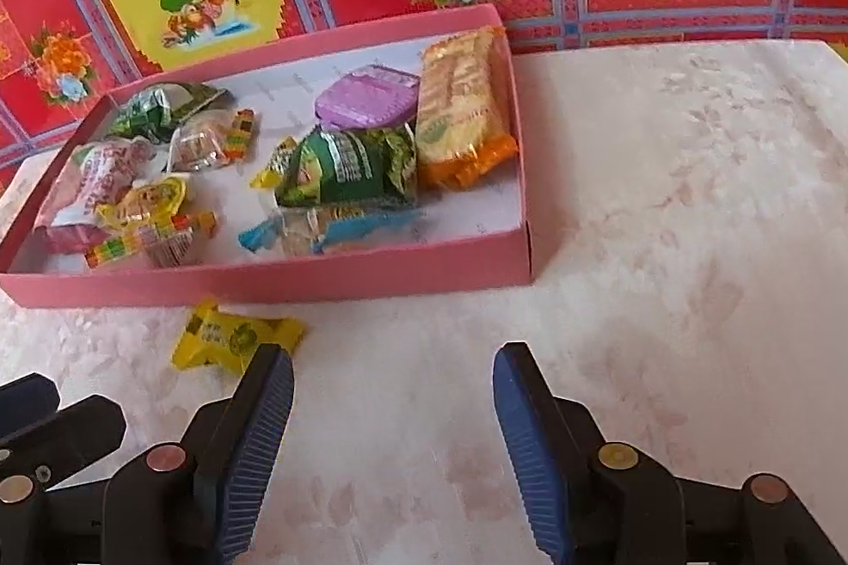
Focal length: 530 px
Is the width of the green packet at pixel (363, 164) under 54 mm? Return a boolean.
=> true
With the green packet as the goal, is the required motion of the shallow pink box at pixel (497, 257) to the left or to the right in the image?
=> left
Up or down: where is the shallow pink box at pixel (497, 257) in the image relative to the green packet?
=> down
